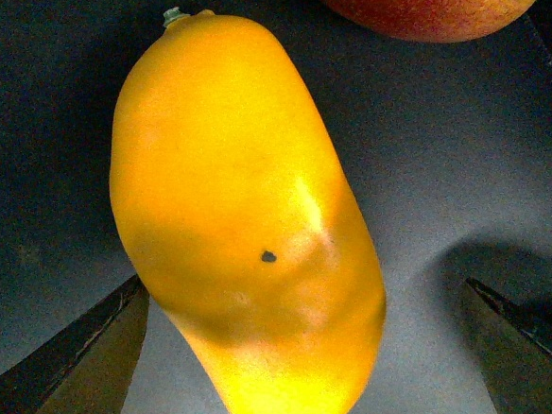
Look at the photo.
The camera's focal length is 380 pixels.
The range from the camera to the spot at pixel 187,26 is 0.086 m.
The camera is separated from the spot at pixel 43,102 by 0.123 m.
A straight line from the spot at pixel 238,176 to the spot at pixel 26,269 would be 0.097 m long.
